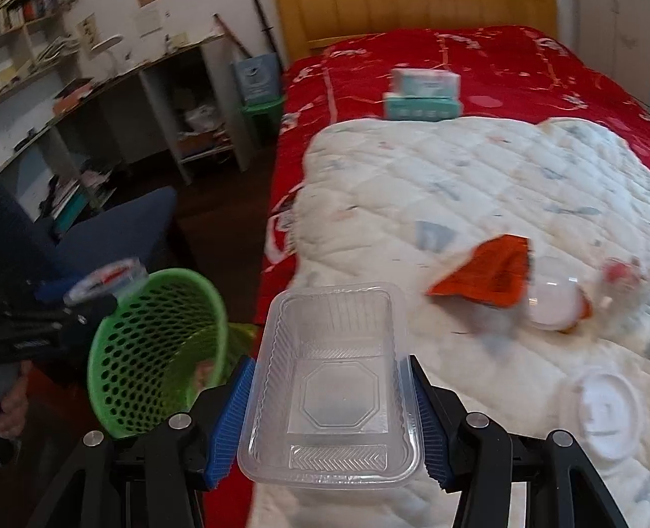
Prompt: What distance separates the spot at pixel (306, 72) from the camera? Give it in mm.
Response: 1180 mm.

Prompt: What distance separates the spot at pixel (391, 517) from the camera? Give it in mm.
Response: 139 mm.

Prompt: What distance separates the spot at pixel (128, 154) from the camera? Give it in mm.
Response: 1864 mm.

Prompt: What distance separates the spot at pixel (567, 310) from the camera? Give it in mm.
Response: 192 mm.

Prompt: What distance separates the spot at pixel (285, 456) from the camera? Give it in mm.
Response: 100 mm.

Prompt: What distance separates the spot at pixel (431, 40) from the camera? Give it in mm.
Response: 1098 mm.

